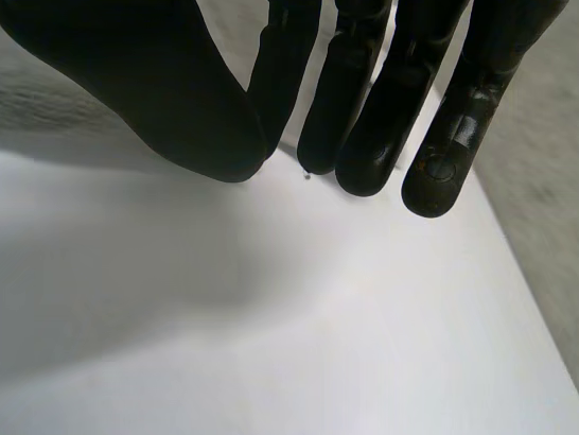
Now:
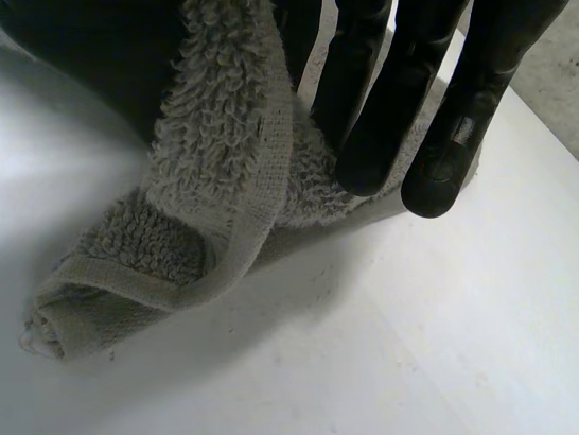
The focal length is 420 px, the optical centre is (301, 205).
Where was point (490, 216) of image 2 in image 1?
[403, 308]
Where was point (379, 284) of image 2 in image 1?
[246, 339]
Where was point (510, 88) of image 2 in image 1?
[484, 194]
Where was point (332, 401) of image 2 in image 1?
out of view
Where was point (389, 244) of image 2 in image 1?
[278, 303]
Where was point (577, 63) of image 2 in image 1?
[548, 191]
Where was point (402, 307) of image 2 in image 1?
[262, 368]
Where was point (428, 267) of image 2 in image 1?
[311, 338]
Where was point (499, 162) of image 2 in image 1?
[438, 260]
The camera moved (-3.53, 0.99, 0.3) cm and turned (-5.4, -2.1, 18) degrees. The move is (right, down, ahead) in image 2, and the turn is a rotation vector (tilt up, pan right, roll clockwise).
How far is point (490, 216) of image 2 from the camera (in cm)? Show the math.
Same point in image 1: (403, 308)
Lens distortion: small
Corrected for the turn = (403, 308) rotated by (5.4, 2.1, -18) degrees = (438, 230)
Parallax in x = 438 − 490 = -52 px
Pixels from centre = 438 − 301 = 137 px
Depth = (focal length × move right − pixels from centre × move ahead) ÷ parallax = (420 × (-3.53) − 137 × 0.3) ÷ (-52) = (-1482.6 − 41.1) ÷ (-52) = -1523.7 ÷ (-52) = 29.3 cm
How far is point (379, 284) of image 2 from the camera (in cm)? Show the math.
Same point in image 1: (246, 339)
Lens distortion: small
Corrected for the turn = (246, 339) rotated by (5.4, 2.1, -18) degrees = (299, 305)
Parallax in x = 299 − 379 = -80 px
Pixels from centre = 299 − 301 = -2 px
Depth = (focal length × move right − pixels from centre × move ahead) ÷ parallax = (420 × (-3.53) − (-2) × 0.3) ÷ (-80) = (-1482.6 − (-0.6)) ÷ (-80) = -1482 ÷ (-80) = 18.5 cm
